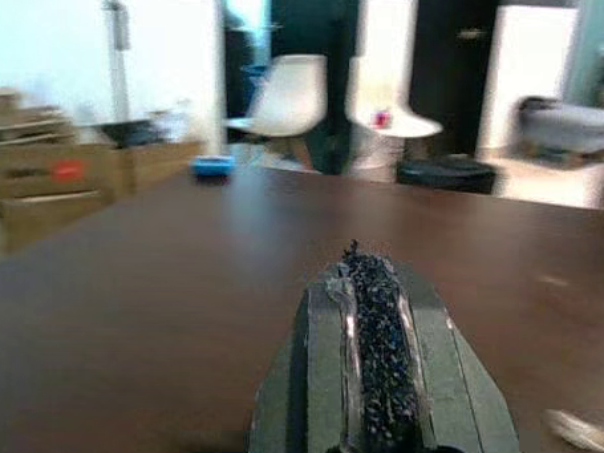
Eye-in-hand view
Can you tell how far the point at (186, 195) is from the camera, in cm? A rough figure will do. 77
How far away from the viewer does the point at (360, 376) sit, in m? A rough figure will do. 0.07
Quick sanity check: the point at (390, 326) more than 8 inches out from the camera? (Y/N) N.
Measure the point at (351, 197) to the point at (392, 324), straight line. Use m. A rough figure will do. 0.71
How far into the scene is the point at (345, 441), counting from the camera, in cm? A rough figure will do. 7
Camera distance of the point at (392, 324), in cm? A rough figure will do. 8
